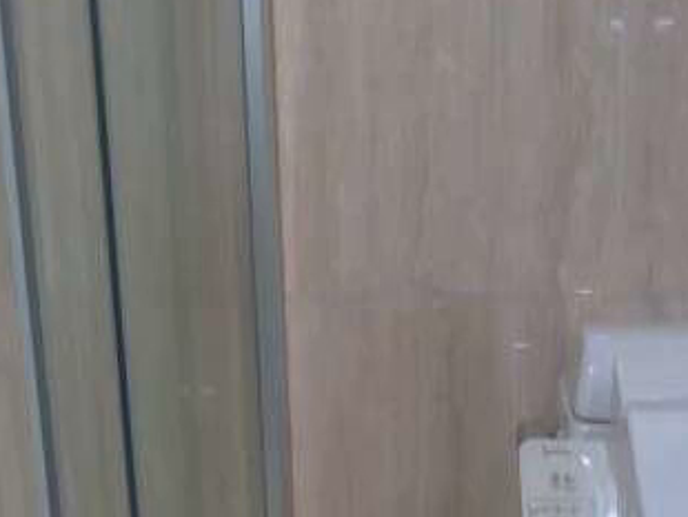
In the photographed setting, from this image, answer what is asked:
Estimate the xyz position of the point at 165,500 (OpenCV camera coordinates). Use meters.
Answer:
(-0.247, 0.253, 0.992)

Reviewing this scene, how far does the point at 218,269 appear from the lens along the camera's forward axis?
0.980 metres

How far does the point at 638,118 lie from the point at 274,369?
1.737ft

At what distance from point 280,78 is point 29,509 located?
0.613 m

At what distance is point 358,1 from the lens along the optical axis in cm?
95.3

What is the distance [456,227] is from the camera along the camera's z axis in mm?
939

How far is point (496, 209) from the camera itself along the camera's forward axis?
3.036 ft

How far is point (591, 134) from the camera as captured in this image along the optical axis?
89.2 cm

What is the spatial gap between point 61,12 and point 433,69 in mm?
479

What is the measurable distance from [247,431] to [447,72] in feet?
1.475

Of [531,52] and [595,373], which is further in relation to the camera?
[531,52]

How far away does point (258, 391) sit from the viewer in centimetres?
99.3

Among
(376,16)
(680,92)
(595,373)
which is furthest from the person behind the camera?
(376,16)

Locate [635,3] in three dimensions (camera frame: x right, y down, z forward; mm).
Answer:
(351, -228, 868)

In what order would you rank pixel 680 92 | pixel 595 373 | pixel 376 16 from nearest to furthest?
pixel 595 373
pixel 680 92
pixel 376 16

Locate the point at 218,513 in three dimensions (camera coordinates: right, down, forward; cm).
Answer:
(-17.5, 26.8, 99.4)

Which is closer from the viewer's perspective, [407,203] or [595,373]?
[595,373]

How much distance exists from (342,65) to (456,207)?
203 millimetres

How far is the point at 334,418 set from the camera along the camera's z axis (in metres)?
0.996

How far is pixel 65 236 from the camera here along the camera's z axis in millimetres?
1011

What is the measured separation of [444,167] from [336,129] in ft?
0.489

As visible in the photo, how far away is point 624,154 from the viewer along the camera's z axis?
0.886 metres

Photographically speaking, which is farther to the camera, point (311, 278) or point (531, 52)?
point (311, 278)
